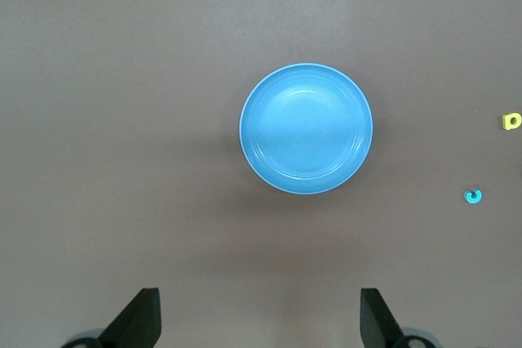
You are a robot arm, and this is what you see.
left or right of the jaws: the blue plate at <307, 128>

right

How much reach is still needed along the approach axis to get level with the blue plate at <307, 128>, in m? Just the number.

0.365

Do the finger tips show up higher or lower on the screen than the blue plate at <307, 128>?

lower

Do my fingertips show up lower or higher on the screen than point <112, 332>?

higher

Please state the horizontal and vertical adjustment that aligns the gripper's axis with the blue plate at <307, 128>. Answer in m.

0.048 right; 0.089 up

